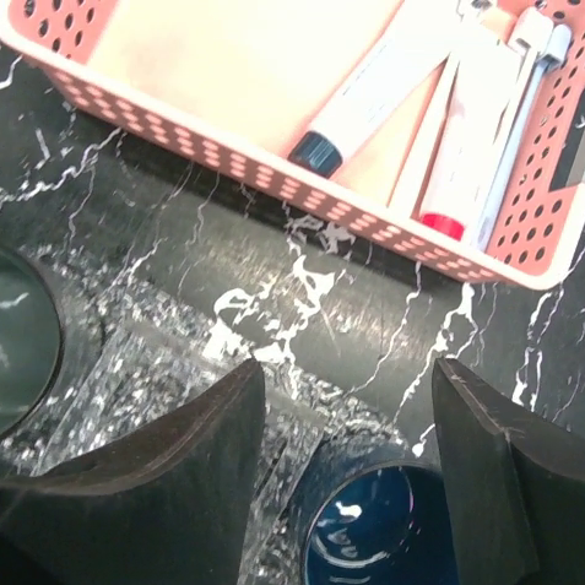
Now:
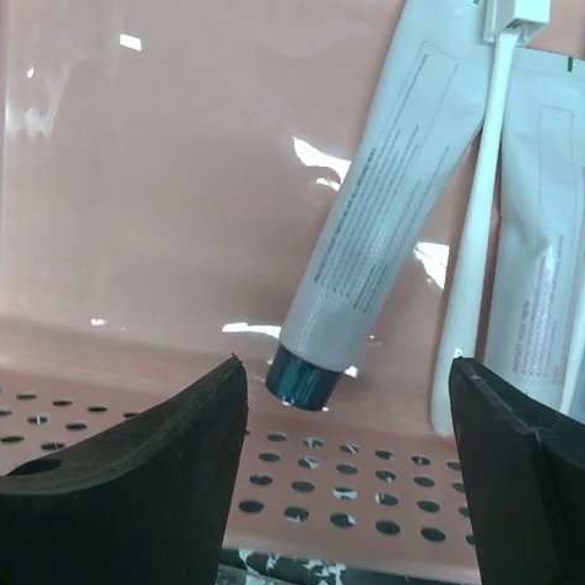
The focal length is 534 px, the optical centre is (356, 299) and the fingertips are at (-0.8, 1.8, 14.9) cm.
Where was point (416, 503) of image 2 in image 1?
[382, 228]
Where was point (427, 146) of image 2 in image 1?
[417, 54]
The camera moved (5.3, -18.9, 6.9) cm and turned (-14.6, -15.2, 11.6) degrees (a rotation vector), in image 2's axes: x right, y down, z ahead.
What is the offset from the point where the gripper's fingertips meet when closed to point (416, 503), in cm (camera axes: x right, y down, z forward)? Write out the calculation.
Match in image 1: (382, 228)
Lens distortion: small
With the camera's turn undone = (382, 228) rotated by (14.6, 15.2, -11.6) degrees = (505, 54)
Shift in y = 54 - 503 = -449 px
Pixels from centre = 54 - 299 = -245 px
Depth = (focal length * move down - pixels from centre * move ahead) / shift = (534 * (-18.9) - (-245) * 6.9) / (-449) = (-10092.6 - (-1690.5)) / (-449) = -8402.1 / (-449) = 18.7 cm
Right of the camera = (x - centre x) * depth / focal length = (416 - 356) * 18.7 / 534 = 2.1 cm
Down from the camera = (y - centre y) * depth / focal length = (503 - 299) * 18.7 / 534 = 7.1 cm
Offset = (right, down, depth) - fingertips = (2.1, 7.1, 18.7) - (-0.8, 1.8, 14.9) = (2.9, 5.3, 3.8) cm
Is that point where the fingertips would close? no
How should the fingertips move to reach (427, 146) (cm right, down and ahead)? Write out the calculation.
Match in image 1: (417, 54)
Lens distortion: small
With the camera's turn undone = (417, 54) rotated by (14.6, 15.2, -11.6) degrees = (513, -187)
Shift in y = -187 - 146 = -333 px
Pixels from centre = -187 - 299 = -486 px
Depth = (focal length * move down - pixels from centre * move ahead) / shift = (534 * (-18.9) - (-486) * 6.9) / (-333) = (-10092.6 - (-3353.4)) / (-333) = -6739.2 / (-333) = 20.2 cm
Right of the camera = (x - centre x) * depth / focal length = (427 - 356) * 20.2 / 534 = 2.7 cm
Down from the camera = (y - centre y) * depth / focal length = (146 - 299) * 20.2 / 534 = -5.8 cm
Offset = (right, down, depth) - fingertips = (2.7, -5.8, 20.2) - (-0.8, 1.8, 14.9) = (3.5, -7.6, 5.3) cm
Is that point where the fingertips would close? no
